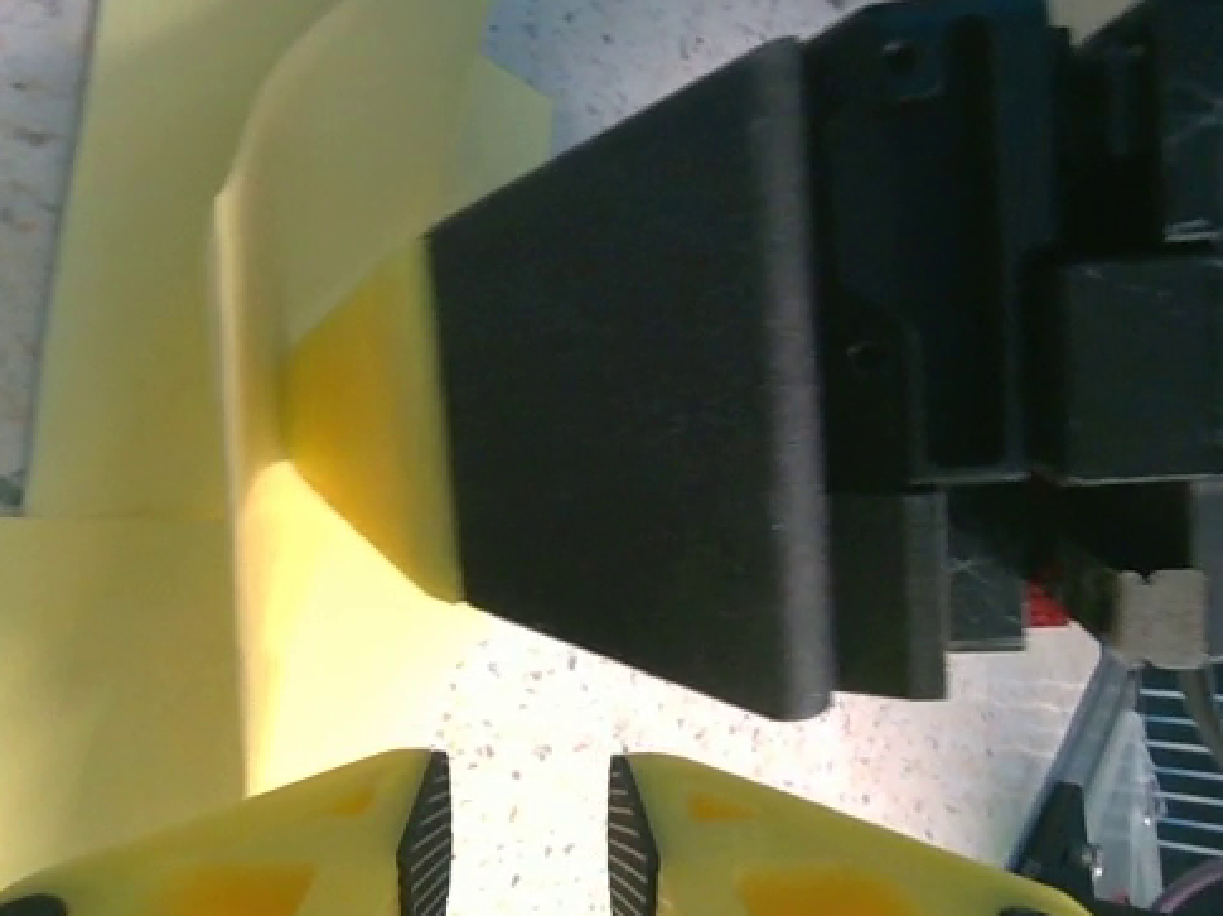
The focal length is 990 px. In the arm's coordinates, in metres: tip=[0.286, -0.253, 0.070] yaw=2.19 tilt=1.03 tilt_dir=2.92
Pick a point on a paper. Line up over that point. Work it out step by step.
Paper: pixel (139, 667)
Where the gripper would land: (180, 730)
Offset right in the image: about -0.006 m
Offset up in the image: about 0.009 m
Image right, in the arm's axes = (cos(yaw), sin(yaw)) = (cos(2.19), sin(2.19)) = (-0.580, 0.814)
Image up, in the arm's axes = (-sin(yaw), cos(yaw)) = (-0.814, -0.580)
Move = offset right * image right + offset up * image up = -0.006 * (-0.580, 0.814) + 0.009 * (-0.814, -0.580) = (-0.004, -0.010) m
Target = tip + move = (0.286, -0.253) + (-0.004, -0.010) = (0.282, -0.263) m
Length of the move = sqrt((-0.004)^2 + (-0.010)^2) = 0.011 m
Already lined up (within 0.02 m)? 0.011 < 0.02, so yes
